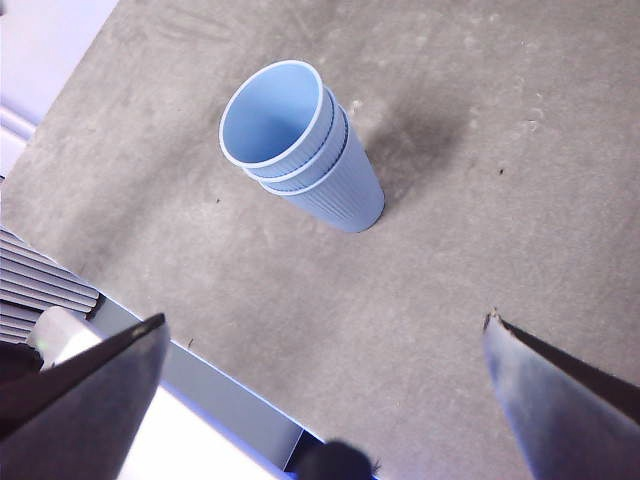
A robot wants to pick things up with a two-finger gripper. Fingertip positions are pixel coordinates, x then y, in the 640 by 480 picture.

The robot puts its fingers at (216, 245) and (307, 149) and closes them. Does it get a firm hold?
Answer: No

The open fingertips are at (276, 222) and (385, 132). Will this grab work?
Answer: No

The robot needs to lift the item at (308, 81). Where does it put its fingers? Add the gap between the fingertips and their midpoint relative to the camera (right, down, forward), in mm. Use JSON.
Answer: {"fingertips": [[244, 180], [337, 89]], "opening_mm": 90, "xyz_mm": [-26, -72, 313]}

